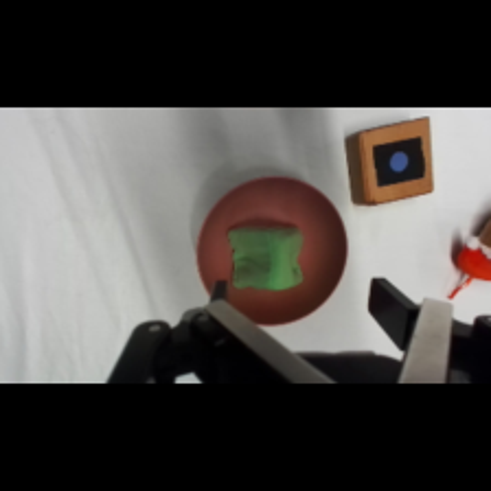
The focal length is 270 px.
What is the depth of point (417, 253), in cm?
38.1
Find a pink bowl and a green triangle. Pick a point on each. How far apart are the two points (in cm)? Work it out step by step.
Pink bowl: at (329, 235), depth: about 32.6 cm
Green triangle: at (266, 255), depth: about 32.2 cm
Offset in the image plane: about 8.2 cm
Depth offset = 32.6 - 32.2 = 0.4 cm
Straight-line distance = sqrt(offset in the image plane^2 + depth offset^2) = sqrt(8.2^2 + 0.4^2) = 8.2 cm
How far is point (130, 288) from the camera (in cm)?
35.6
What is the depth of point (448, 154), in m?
0.356
